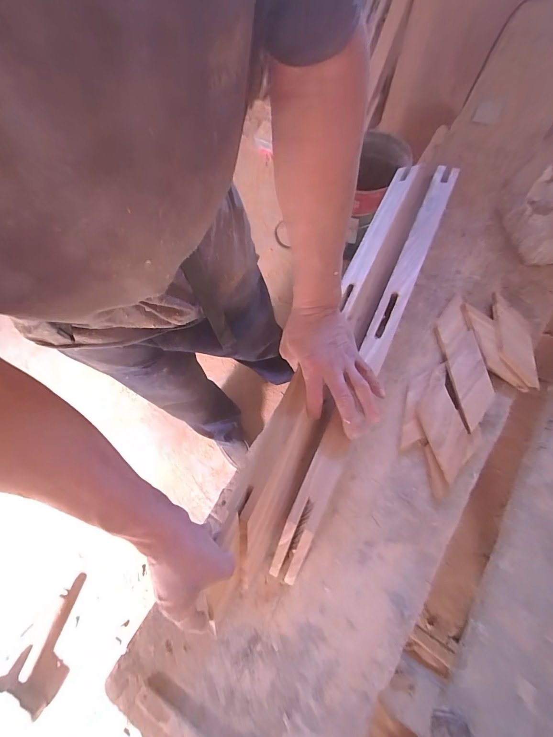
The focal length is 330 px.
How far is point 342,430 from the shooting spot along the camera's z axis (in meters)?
0.429

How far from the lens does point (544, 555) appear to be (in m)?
0.434

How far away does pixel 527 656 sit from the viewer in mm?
396

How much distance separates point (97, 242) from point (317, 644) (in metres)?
0.514

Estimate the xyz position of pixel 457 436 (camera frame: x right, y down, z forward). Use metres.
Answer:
(0.266, 0.100, 0.490)

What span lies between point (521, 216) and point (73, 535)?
62.25 inches

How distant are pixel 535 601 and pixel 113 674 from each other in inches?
21.66

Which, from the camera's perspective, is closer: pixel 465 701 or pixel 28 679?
pixel 465 701

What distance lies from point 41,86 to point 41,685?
1475 millimetres

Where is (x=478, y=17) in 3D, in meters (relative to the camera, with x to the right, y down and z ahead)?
(0.810, -1.409, 1.335)

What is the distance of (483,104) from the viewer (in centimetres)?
80.1

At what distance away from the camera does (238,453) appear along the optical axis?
1.140 m

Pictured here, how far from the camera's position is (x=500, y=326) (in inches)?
21.73

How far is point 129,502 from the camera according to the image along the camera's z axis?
313 millimetres

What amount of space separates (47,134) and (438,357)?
0.551m

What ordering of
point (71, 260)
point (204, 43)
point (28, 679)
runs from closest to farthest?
point (204, 43), point (71, 260), point (28, 679)

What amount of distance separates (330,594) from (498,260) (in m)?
0.625

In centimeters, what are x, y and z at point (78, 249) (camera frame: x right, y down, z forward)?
(-13.4, -8.1, 22.6)

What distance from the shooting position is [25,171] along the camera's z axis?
0.550ft

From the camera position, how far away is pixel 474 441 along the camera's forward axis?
482mm

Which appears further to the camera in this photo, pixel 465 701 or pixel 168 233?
pixel 465 701

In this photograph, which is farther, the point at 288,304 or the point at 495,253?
the point at 288,304

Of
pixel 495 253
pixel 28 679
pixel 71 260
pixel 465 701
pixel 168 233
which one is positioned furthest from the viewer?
pixel 28 679
